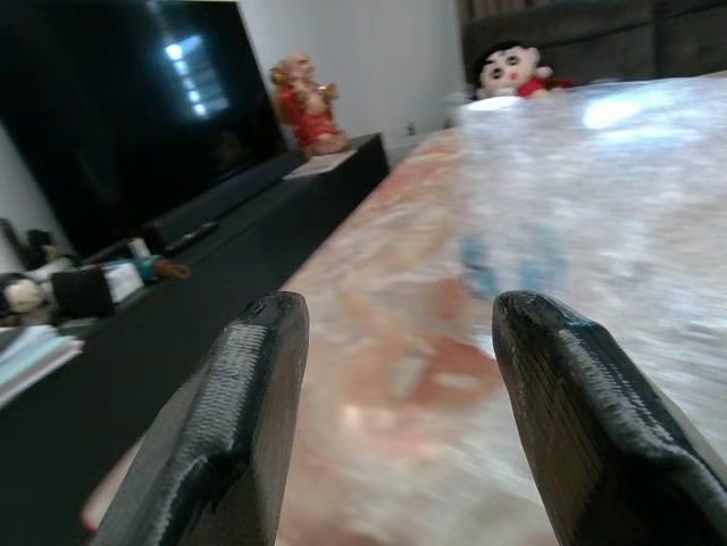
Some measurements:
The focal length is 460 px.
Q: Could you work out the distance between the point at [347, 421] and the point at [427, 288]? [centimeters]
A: roughly 13.7 cm
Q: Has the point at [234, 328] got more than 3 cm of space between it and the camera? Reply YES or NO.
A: YES
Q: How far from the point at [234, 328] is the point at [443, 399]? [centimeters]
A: roughly 17.9 cm
